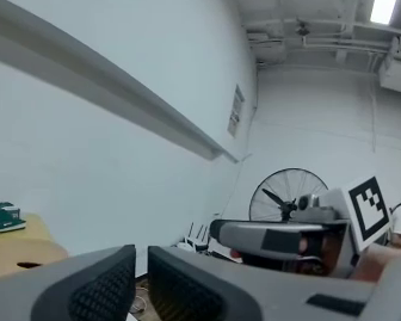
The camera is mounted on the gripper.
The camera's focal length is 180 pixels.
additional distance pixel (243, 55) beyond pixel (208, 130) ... 0.67 m
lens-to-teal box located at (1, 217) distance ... 0.36 m
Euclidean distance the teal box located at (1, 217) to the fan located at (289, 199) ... 2.06 m
